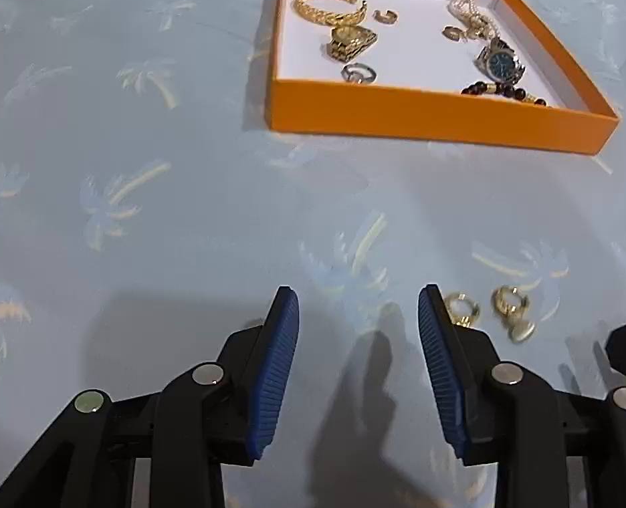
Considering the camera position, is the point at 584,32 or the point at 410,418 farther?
the point at 584,32

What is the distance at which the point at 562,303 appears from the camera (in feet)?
0.51

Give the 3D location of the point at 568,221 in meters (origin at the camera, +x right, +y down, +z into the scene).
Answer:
(0.130, -0.013, 0.181)

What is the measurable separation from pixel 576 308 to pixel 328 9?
263 millimetres

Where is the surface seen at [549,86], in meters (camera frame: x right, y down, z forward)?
(0.174, -0.119, 0.248)

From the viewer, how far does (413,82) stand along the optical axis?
23.1cm

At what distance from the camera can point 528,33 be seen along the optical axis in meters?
0.27

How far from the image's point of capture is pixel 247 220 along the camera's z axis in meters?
0.17

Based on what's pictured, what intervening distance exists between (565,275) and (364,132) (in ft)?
0.39

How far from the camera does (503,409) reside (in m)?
0.07

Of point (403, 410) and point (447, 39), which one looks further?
point (447, 39)

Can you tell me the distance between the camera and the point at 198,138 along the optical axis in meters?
0.19

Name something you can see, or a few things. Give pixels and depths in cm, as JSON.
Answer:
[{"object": "bedspread", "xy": [89, 189], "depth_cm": 16.6}, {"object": "jewelry-filled tray", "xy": [424, 109], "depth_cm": 18.3}]

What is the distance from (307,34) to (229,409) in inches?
9.67

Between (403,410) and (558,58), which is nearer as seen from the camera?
(403,410)

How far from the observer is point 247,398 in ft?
0.26

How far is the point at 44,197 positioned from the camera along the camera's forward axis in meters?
0.16

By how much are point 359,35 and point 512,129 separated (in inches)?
4.45
